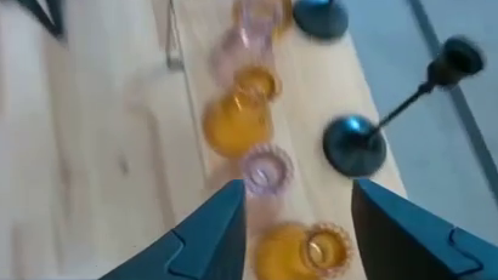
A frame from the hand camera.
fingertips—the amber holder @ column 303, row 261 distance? 20.8 centimetres
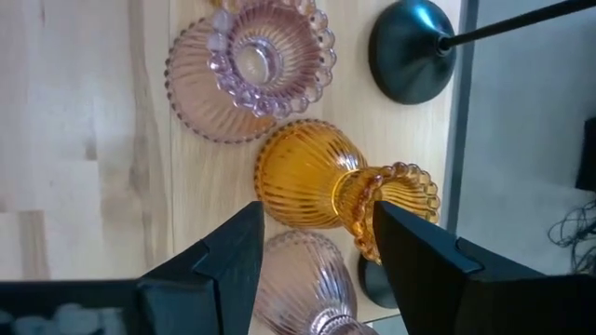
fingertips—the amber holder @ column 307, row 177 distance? 4.5 centimetres
